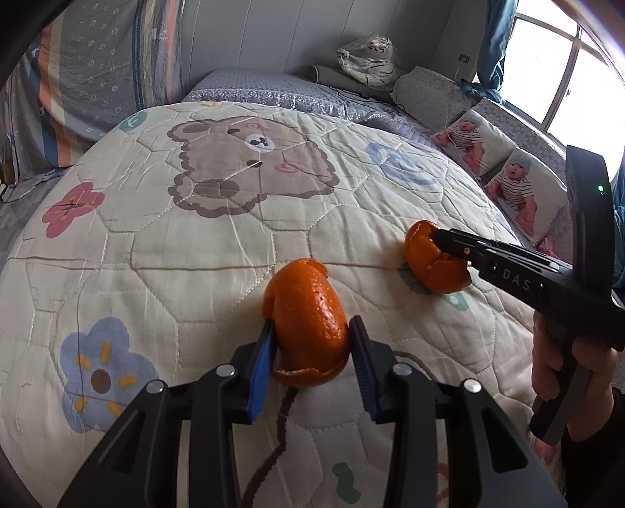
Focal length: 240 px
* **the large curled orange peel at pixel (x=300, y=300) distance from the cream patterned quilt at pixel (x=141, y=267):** 112 mm
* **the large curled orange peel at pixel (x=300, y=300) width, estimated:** 33 mm
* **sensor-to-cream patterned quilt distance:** 131 mm
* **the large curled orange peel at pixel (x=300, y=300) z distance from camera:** 108 mm
